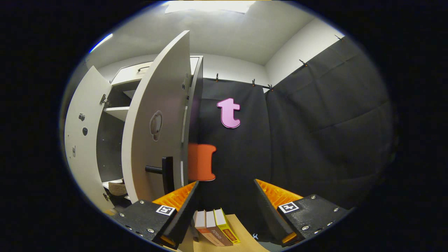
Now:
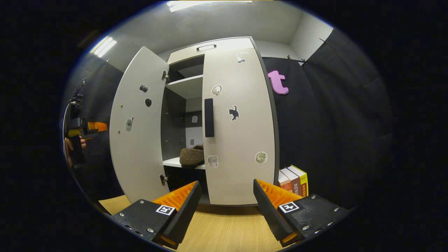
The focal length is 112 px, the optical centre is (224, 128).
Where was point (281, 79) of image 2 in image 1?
[234, 110]
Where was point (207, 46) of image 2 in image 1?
[147, 68]
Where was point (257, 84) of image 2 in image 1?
hidden
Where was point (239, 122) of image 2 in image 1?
hidden
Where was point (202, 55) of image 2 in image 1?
[137, 80]
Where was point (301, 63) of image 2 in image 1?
[265, 90]
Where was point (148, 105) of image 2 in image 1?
[85, 134]
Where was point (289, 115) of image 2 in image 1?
[233, 153]
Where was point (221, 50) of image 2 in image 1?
hidden
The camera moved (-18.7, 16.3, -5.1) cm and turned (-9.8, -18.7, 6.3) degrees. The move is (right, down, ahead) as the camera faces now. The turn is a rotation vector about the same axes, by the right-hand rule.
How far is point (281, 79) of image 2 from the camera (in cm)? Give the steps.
Same point in image 1: (234, 110)
Lens distortion: too large to triangulate
Estimated depth ≈ 82.4 cm
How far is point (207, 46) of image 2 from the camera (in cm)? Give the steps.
Same point in image 1: (147, 68)
Lens distortion: too large to triangulate
Estimated depth ≈ 46.7 cm
